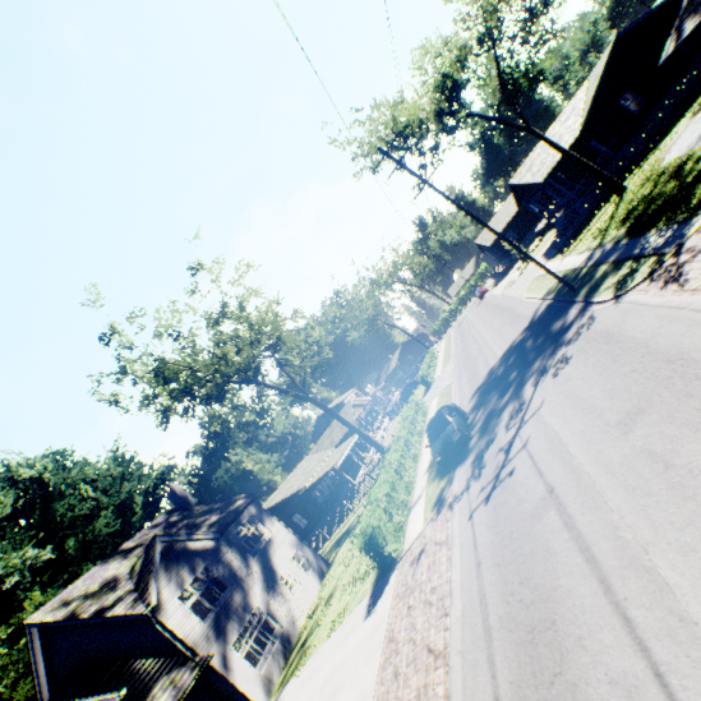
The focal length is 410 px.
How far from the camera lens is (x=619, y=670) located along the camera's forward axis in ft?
17.1

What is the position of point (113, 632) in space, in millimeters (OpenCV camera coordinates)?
(-11182, 13350, 19785)

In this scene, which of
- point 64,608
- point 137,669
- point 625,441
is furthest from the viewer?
point 64,608

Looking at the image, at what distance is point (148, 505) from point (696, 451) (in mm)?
65896

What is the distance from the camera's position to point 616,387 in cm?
1011

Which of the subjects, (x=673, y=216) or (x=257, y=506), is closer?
(x=673, y=216)

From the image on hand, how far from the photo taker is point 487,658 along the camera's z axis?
766 cm

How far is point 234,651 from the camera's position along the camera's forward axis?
19.7 m

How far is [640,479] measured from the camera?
722 centimetres

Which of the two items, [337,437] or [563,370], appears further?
[337,437]

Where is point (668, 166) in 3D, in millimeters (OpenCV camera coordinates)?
(15911, -9183, 19781)

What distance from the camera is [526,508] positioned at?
10.0m

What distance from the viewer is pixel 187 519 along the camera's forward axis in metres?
27.9

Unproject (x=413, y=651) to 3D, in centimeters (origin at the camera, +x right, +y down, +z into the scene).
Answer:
(158, 753, 1014)

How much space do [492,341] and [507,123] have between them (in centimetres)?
1508

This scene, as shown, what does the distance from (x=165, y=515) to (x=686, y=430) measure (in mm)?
31381

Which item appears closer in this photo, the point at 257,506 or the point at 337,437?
the point at 257,506

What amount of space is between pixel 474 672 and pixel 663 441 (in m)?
5.65

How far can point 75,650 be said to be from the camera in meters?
20.5

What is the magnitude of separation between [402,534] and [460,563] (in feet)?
21.0

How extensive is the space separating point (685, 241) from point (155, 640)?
26.5 m

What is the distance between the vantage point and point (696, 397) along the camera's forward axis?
7.32 metres

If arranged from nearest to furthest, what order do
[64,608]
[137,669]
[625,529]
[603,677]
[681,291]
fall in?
[603,677] → [625,529] → [681,291] → [137,669] → [64,608]
